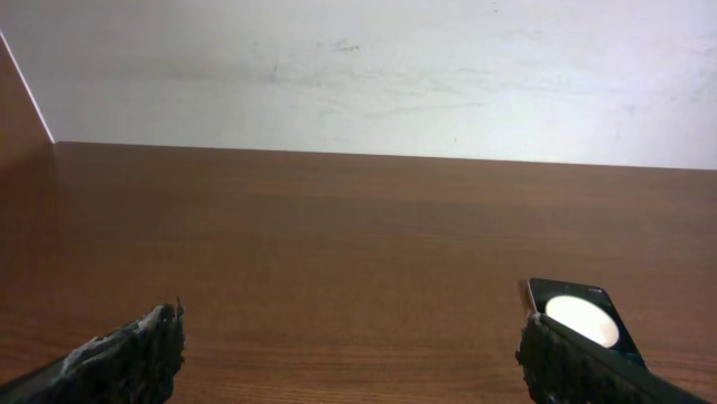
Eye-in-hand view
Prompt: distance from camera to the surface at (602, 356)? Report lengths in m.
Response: 0.07 m

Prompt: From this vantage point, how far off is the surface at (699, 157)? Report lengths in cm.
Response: 60 cm

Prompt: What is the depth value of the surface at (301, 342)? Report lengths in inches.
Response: 12 in

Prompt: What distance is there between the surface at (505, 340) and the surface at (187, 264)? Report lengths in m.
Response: 0.31 m

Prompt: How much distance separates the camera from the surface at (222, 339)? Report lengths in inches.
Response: 12 in

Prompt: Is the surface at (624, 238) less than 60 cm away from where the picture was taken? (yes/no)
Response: yes

